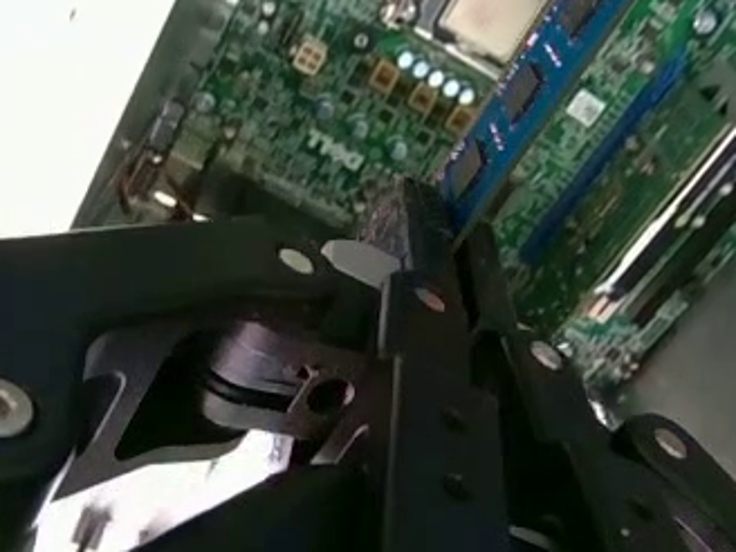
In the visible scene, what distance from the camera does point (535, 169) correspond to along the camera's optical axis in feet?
1.268

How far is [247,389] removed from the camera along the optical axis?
11.1cm

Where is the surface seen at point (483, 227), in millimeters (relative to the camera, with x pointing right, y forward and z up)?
(20, 158, 8)

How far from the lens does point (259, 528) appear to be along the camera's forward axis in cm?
7.9

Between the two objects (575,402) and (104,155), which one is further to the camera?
(104,155)

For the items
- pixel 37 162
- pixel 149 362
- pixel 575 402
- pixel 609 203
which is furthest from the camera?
pixel 609 203

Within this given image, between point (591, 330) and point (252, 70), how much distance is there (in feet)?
0.648

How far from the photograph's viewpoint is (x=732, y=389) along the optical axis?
0.366 meters

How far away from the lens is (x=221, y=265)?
10.8 centimetres

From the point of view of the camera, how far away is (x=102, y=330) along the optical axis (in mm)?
89

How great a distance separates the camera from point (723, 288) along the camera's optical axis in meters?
0.400

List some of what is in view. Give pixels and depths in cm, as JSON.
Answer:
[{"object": "blue stick", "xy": [557, 46], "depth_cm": 15.4}]

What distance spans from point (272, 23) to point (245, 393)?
273 millimetres

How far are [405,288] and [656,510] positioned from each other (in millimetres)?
47

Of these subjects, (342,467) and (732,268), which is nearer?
(342,467)

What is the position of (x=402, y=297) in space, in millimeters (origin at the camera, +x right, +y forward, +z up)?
(5, 124, -3)

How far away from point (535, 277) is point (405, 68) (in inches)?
4.06

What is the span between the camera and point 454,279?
0.448 ft
